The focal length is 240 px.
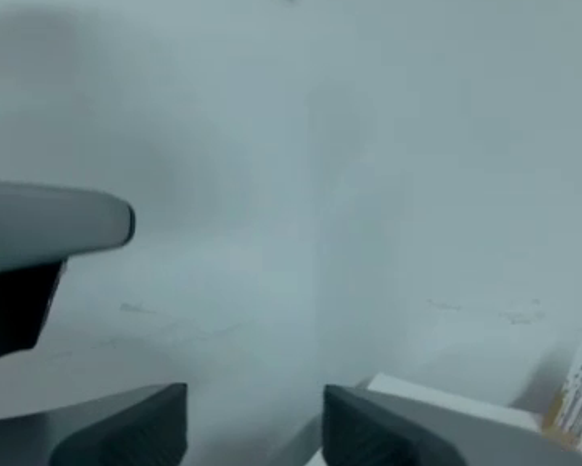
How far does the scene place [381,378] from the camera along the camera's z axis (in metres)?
0.395

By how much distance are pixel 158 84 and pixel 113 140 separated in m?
0.110

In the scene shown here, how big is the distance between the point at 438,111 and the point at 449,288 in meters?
0.294

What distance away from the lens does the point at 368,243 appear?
18.85 inches

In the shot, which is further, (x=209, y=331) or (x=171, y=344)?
(x=209, y=331)

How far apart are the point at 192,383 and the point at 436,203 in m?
0.497

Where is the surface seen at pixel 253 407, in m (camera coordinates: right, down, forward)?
(-0.066, 0.345, 0.405)

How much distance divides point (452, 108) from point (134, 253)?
0.529 metres

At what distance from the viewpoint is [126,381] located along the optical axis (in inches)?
9.42

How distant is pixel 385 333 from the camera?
0.457 m

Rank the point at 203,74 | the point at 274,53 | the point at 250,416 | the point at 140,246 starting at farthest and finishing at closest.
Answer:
the point at 274,53 > the point at 250,416 > the point at 203,74 > the point at 140,246

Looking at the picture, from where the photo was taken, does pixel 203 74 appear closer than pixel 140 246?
No

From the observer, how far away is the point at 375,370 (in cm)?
46.6

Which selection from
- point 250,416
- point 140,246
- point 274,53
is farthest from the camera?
point 274,53

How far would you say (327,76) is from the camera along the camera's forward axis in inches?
19.52

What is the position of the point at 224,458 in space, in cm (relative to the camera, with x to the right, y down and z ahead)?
(-11.4, 43.7, 34.1)

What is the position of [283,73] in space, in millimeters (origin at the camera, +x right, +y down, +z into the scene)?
(-6, -341, 484)

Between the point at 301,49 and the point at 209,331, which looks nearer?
the point at 209,331

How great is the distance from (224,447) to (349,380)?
12.35 inches

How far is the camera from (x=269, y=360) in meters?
0.444

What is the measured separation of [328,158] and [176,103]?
0.319 metres

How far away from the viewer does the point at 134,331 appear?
0.847 ft

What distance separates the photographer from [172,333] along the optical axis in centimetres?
30.0
